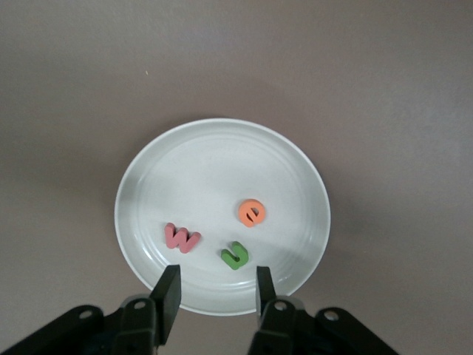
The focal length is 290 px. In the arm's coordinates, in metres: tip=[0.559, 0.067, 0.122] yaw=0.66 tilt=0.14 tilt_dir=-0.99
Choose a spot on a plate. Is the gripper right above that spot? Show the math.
Plate: pixel (189, 180)
Where the gripper would land: (227, 208)
Error right in the image: about -0.036 m
Error up in the image: about 0.029 m
Image right, in the arm's axes = (cos(yaw), sin(yaw)) = (cos(0.66), sin(0.66)) = (0.790, 0.613)
Image up, in the arm's axes = (-sin(yaw), cos(yaw)) = (-0.613, 0.790)
Move = error right * image right + error up * image up = -0.036 * (0.790, 0.613) + 0.029 * (-0.613, 0.790) = (-0.046, 0.001) m
Target = tip + move = (0.559, 0.067) + (-0.046, 0.001) = (0.513, 0.068) m
Distance to move = sqrt((-0.046)^2 + 0.001^2) = 0.046 m
Lined up (within 0.02 m)? 0.046 >= 0.02, so no
